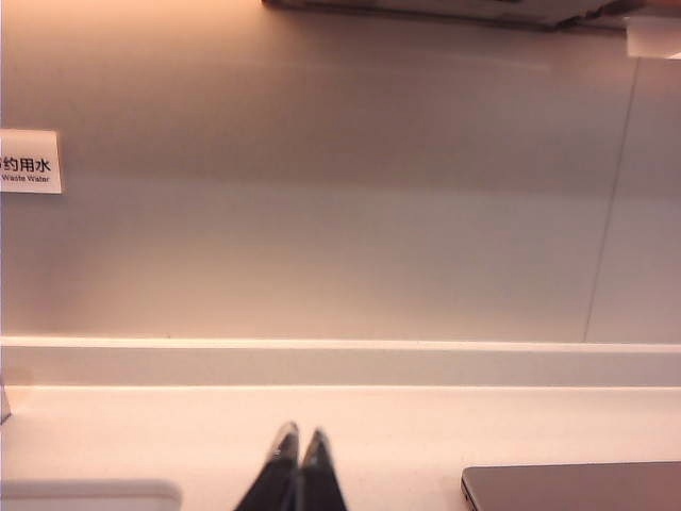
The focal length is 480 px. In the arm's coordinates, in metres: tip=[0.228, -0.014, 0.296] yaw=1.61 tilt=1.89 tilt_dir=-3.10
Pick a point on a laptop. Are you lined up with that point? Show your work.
Laptop: pixel (603, 487)
Going straight down, the gripper lands: below the picture
Offset right in the picture ~ 0.222 m
Offset up in the picture ~ 0.265 m
Picture right, in the arm's axes = (cos(yaw), sin(yaw)) = (cos(1.61), sin(1.61)) = (-0.039, 0.999)
Picture up, in the arm's axes = (-sin(yaw), cos(yaw)) = (-0.999, -0.039)
Move = offset right * picture right + offset up * picture up = 0.222 * (-0.039, 0.999) + 0.265 * (-0.999, -0.039) = (-0.273, 0.211) m
Target = tip + move = (0.228, -0.014) + (-0.273, 0.211) = (-0.045, 0.197) m
Distance to move = sqrt((-0.273)**2 + 0.211**2) = 0.345 m
Lined up (within 0.02 m)? 0.345 >= 0.02, so no
